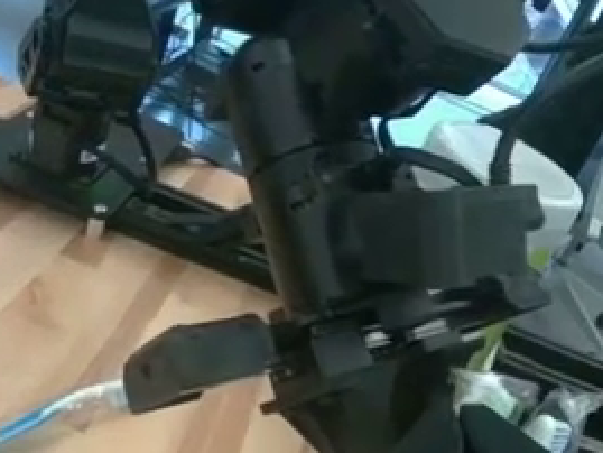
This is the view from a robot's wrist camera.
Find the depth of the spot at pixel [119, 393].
Measured from the camera, the spot at pixel [119, 393] is 45.3 centimetres away.
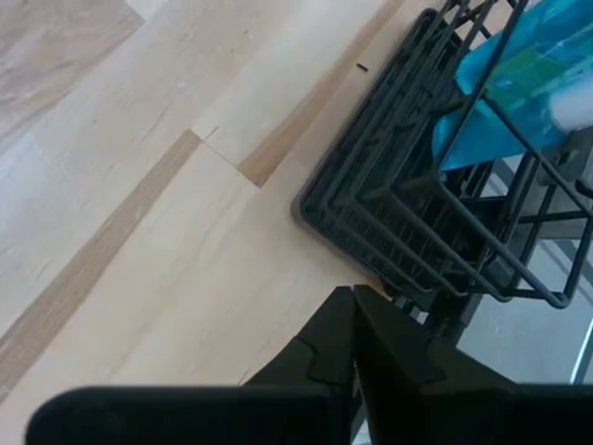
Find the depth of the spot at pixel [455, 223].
Measured from the camera, the spot at pixel [455, 223] is 21.7 centimetres away.
